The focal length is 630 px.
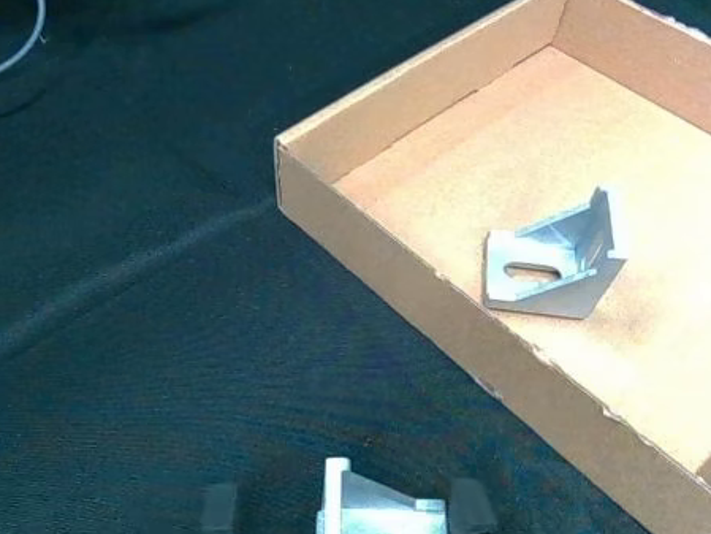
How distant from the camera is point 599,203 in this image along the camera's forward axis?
0.239 metres

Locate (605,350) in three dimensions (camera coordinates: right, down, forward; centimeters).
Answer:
(9.4, 3.2, 24.3)

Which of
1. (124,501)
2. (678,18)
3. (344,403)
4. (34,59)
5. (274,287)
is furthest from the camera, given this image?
(678,18)

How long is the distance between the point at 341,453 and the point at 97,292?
0.380 ft

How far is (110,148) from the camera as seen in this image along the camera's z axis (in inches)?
11.42

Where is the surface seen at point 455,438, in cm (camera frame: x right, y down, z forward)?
(3.4, 6.0, 21.8)

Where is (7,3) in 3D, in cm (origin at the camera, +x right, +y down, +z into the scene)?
(-20.4, -15.4, 35.3)

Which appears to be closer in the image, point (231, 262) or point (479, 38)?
point (231, 262)

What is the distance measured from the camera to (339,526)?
0.515 ft

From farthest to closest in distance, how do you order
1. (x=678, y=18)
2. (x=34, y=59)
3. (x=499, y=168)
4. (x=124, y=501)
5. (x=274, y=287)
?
(x=678, y=18)
(x=34, y=59)
(x=499, y=168)
(x=274, y=287)
(x=124, y=501)

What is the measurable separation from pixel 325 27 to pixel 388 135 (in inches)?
4.21

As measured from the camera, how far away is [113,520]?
190 mm

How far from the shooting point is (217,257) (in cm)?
25.7

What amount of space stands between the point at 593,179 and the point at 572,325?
8.6 centimetres

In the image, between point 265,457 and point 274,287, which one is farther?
point 274,287

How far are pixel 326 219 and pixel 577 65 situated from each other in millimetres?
191

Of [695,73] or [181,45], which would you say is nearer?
[695,73]

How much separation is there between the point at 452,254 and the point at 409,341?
46 mm

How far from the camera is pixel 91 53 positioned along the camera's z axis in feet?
1.093

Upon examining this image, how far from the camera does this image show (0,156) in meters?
0.281

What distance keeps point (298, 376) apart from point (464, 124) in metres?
0.160

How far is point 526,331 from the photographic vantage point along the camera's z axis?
24.6cm

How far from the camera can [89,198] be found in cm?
27.0
